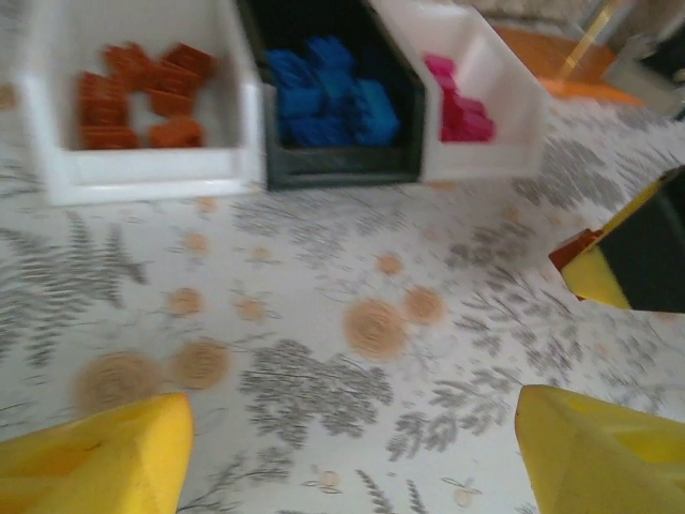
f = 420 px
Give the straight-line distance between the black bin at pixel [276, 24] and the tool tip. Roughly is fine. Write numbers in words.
three hundred forty-eight millimetres
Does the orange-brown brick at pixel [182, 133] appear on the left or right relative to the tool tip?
left
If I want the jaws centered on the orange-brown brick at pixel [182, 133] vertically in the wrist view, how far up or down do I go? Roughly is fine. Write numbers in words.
up: twenty-six millimetres
